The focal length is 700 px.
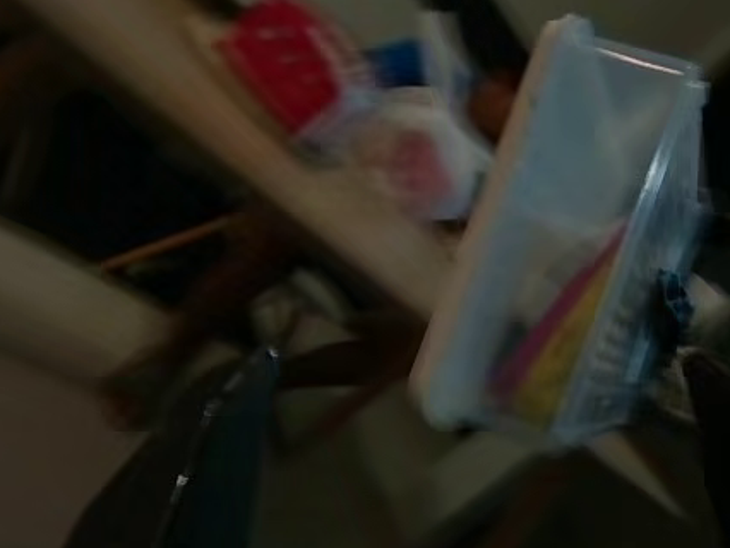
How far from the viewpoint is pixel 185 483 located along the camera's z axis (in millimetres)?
76

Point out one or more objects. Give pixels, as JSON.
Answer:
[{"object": "container", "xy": [569, 228]}]

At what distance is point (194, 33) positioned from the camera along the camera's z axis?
2.303 ft

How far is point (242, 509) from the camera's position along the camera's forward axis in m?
0.092

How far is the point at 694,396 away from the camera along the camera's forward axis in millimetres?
103

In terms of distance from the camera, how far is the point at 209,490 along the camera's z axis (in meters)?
0.081

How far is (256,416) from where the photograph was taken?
0.329 ft
